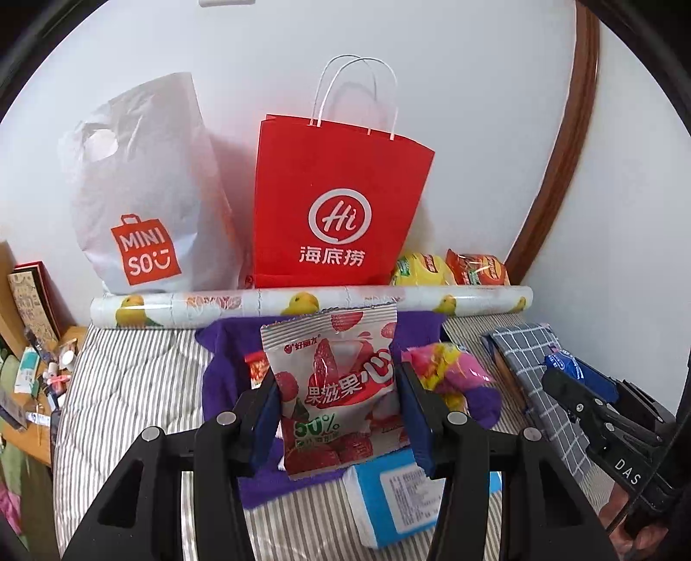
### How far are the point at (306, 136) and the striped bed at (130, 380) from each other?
375 millimeters.

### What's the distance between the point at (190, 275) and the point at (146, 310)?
81 millimeters.

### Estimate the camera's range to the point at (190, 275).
311 millimeters.

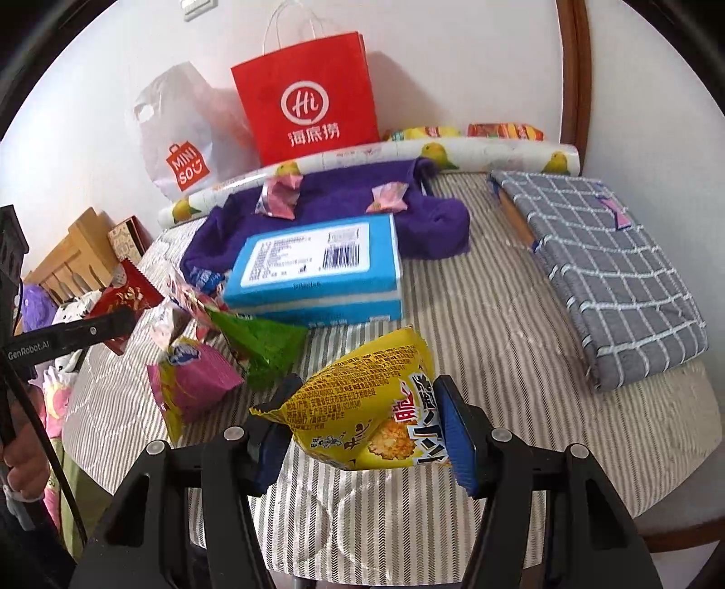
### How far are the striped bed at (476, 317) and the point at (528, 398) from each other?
87 millimeters.

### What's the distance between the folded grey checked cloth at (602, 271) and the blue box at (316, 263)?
287 millimeters.

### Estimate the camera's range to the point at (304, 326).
239 millimeters.

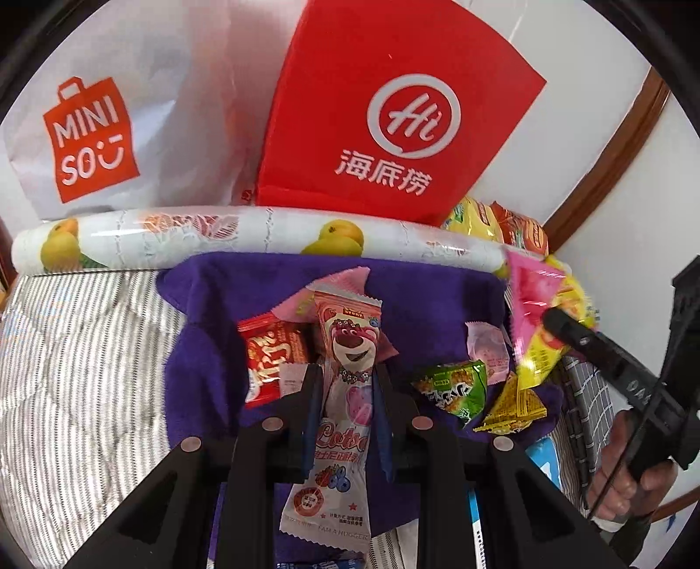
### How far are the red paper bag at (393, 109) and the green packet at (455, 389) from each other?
228 millimeters.

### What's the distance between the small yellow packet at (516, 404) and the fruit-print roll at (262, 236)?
262 millimeters.

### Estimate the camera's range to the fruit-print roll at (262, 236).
191 millimeters.

